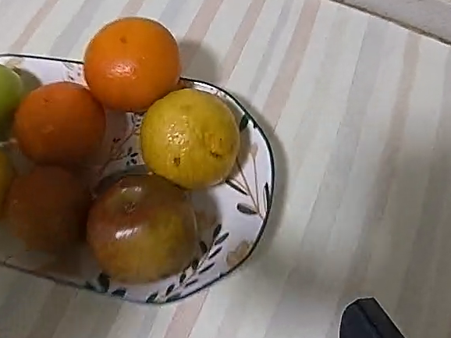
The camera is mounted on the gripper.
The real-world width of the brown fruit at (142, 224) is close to six centimetres.
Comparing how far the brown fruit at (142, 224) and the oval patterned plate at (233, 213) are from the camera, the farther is the oval patterned plate.
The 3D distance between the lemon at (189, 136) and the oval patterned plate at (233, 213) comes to six centimetres.
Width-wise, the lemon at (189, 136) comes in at six centimetres.
